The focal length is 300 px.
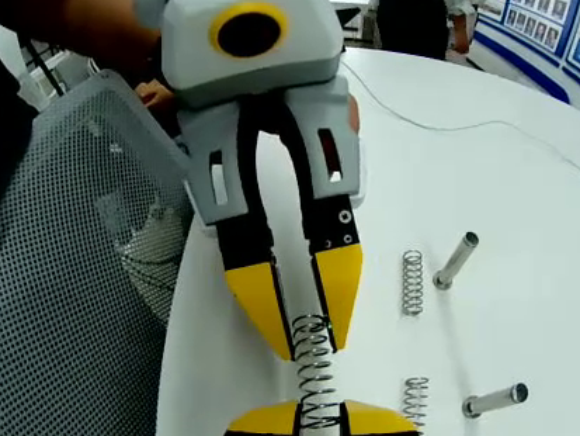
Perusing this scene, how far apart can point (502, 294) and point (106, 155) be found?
0.36 m

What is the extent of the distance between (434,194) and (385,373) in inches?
7.54

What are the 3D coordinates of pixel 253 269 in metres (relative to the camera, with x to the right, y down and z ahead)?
(-0.016, 0.022, 0.126)

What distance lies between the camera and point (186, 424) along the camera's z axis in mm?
151

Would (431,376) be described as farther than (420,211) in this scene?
No

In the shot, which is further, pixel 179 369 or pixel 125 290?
pixel 125 290

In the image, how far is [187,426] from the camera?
0.15m

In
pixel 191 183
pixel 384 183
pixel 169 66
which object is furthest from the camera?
pixel 384 183

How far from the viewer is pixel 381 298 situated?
0.21 meters

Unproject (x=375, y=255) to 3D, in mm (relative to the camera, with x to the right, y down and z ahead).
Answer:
(70, 30, 233)

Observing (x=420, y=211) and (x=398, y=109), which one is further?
(x=398, y=109)

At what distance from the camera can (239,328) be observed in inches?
7.75

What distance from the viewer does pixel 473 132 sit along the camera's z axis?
0.38 meters

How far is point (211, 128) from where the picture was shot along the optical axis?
13.4 cm

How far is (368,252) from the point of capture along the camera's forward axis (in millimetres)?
235

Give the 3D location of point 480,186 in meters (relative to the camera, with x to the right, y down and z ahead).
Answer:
(0.218, -0.044, 0.291)

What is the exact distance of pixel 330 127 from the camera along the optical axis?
13.2cm

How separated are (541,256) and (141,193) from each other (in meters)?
0.40

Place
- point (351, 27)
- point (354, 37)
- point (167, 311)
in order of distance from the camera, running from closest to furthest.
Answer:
point (167, 311) → point (354, 37) → point (351, 27)

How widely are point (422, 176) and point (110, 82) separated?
1.073 ft

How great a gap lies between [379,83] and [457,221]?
1.092 ft

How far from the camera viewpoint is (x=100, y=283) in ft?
0.62

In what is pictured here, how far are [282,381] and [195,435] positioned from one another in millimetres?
71
